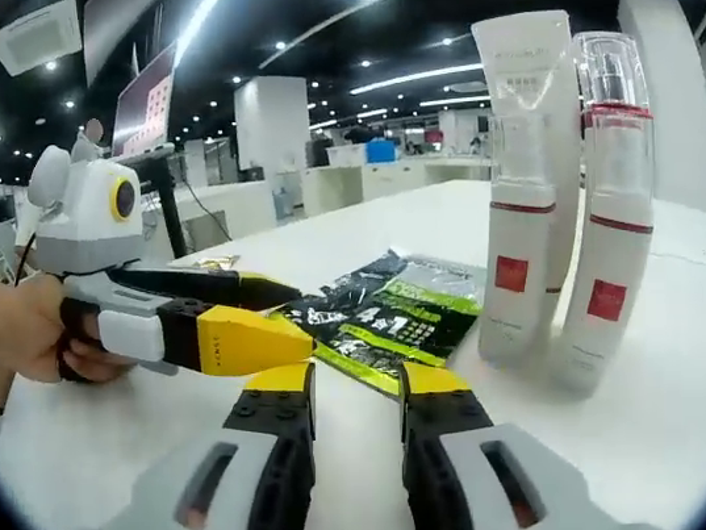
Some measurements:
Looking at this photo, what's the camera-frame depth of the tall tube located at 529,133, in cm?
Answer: 8.9 centimeters
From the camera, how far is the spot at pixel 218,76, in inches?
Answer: 136.9 inches
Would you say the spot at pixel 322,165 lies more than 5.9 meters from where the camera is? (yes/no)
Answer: no
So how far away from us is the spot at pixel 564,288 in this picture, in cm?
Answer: 19.5 centimeters
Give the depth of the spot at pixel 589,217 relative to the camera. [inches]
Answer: 3.0 inches
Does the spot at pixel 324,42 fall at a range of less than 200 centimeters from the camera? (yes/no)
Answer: no
